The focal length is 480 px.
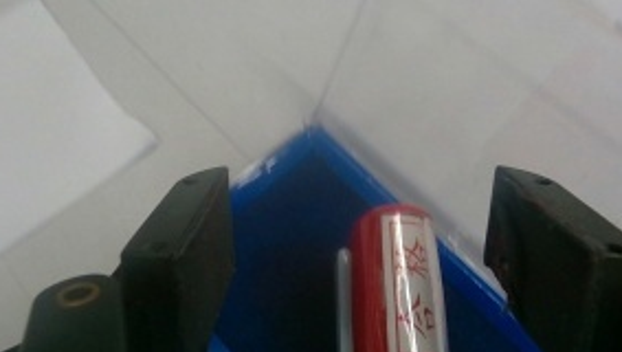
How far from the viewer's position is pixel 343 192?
0.170 meters

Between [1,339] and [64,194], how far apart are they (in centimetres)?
5.4

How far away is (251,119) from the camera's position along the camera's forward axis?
20.0 centimetres

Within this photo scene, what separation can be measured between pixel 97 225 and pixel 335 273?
91 millimetres

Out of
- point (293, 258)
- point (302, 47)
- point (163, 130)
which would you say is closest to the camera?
point (293, 258)

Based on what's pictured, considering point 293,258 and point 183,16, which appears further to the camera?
point 183,16

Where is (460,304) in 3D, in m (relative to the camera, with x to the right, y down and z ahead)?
(0.048, 0.041, 0.152)

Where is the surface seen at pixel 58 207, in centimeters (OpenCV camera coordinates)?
(-9.5, 1.2, 18.1)

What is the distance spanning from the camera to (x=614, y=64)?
216 mm

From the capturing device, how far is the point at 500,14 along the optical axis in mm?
229

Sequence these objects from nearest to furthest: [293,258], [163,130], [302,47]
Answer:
[293,258], [163,130], [302,47]

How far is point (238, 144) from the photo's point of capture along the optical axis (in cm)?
19.5

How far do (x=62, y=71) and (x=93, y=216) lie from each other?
7.4cm

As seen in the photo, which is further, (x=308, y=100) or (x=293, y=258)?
(x=308, y=100)

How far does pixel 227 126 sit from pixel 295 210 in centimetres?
5.4

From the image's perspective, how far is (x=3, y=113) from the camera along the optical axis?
20.0 centimetres

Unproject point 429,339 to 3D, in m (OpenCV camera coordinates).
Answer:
(0.030, 0.041, 0.120)

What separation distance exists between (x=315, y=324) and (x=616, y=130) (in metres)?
0.153

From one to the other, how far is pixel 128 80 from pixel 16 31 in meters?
0.063

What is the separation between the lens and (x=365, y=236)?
0.444 ft

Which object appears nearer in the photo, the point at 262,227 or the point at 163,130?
the point at 262,227

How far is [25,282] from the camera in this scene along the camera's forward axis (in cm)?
16.8

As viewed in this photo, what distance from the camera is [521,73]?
0.213 meters
